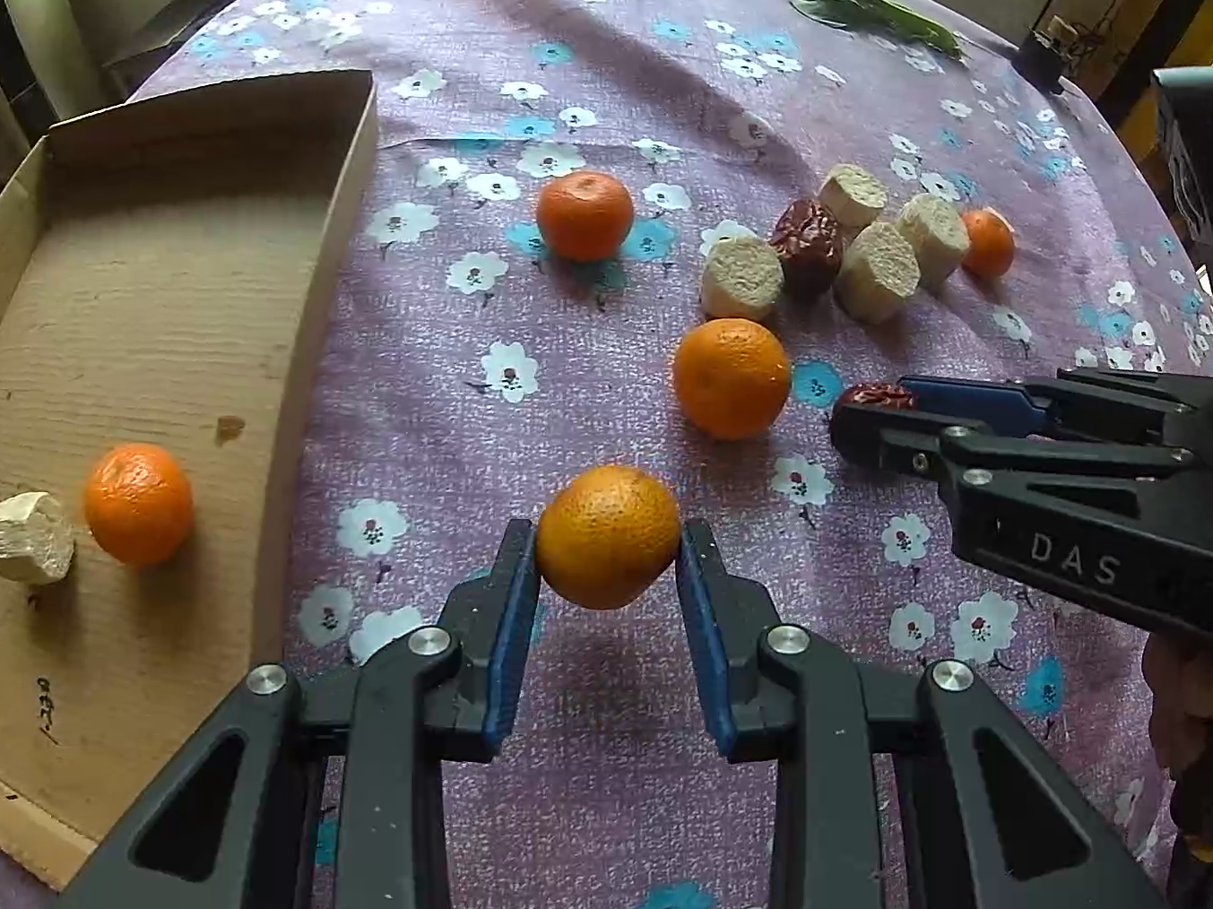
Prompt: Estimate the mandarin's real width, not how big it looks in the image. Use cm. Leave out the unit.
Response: 3.2

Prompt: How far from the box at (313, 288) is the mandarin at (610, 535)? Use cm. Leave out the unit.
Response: 11.1

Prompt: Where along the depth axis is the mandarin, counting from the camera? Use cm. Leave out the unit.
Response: 10.5

